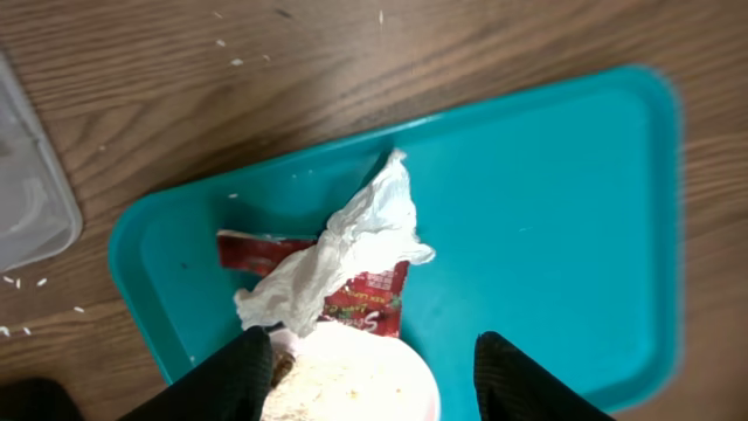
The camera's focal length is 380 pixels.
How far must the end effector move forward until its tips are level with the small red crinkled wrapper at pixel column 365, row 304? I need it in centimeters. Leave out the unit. 14.3
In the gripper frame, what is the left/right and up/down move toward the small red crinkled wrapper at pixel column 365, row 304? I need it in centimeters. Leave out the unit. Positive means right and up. (-0.8, -10.6)
